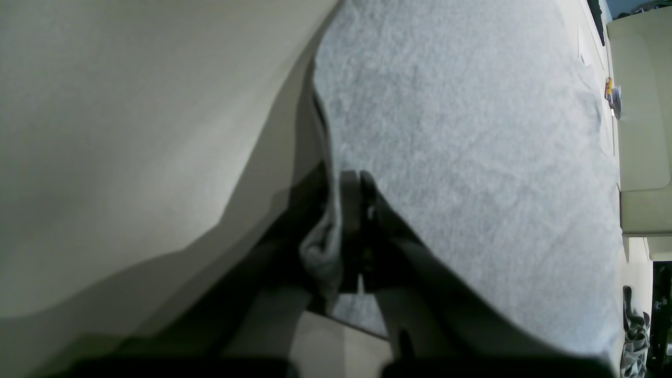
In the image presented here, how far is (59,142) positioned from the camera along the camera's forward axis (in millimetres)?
71

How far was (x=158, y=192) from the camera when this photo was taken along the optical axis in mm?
84

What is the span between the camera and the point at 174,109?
0.286ft

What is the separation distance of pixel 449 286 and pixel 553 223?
246 millimetres

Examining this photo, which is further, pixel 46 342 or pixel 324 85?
pixel 324 85

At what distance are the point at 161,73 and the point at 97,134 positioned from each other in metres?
0.025

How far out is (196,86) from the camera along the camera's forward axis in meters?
0.091

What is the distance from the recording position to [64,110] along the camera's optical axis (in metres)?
0.072

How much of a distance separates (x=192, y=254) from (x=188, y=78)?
0.182 feet

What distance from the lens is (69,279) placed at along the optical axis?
0.072 meters

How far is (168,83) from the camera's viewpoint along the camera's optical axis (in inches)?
3.41

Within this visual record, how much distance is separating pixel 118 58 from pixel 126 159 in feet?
0.095

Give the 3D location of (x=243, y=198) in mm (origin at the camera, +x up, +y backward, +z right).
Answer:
(-2, -99, -34)

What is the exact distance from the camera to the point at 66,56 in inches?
2.89

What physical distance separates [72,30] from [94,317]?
3.03 inches

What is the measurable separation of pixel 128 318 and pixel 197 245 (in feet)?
0.084

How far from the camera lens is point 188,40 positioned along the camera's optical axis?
91 millimetres

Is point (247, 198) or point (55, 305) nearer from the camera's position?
point (55, 305)

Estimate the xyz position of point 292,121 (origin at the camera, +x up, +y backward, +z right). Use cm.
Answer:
(2.8, -11.3, -2.0)

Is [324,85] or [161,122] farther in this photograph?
[324,85]

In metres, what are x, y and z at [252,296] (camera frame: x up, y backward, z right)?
(-0.022, -0.061, -0.019)
